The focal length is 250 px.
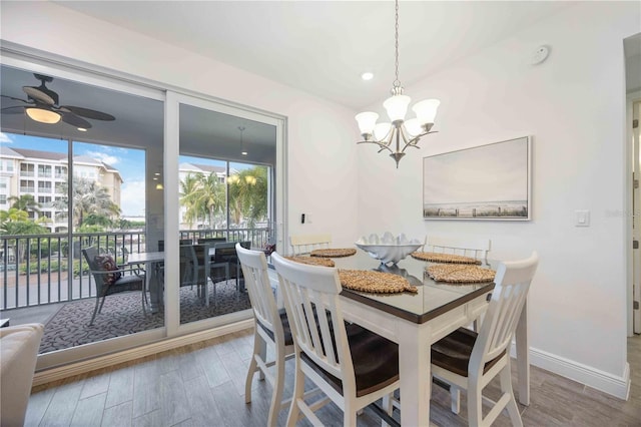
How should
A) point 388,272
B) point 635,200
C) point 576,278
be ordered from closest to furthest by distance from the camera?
point 388,272, point 576,278, point 635,200

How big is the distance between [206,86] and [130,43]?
60cm

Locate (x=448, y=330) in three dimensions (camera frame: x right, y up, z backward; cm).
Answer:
(53, -48, -105)

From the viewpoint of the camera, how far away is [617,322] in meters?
1.67

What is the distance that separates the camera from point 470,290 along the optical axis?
1146mm

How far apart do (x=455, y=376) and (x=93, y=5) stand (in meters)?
3.21

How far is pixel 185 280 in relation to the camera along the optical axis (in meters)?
2.42

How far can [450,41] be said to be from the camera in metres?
2.19

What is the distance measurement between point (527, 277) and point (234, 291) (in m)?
2.58

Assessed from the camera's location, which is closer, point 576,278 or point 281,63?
point 576,278

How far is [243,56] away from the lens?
241 cm

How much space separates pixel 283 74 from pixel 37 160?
2252 millimetres

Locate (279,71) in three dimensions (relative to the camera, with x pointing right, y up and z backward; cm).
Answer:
(-43, 149, -265)

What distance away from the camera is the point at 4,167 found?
1820 mm

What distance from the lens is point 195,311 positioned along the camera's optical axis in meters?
2.51

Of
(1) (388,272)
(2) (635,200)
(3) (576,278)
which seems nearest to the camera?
(1) (388,272)

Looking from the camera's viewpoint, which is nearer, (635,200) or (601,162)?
(601,162)

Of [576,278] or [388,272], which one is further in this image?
[576,278]

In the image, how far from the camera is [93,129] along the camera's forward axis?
2197 millimetres

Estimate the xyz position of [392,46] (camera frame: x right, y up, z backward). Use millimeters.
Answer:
(636, 1482, -2242)

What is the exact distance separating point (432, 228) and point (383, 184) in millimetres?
840

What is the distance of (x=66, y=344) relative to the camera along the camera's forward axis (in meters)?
1.96

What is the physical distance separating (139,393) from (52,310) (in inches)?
55.4
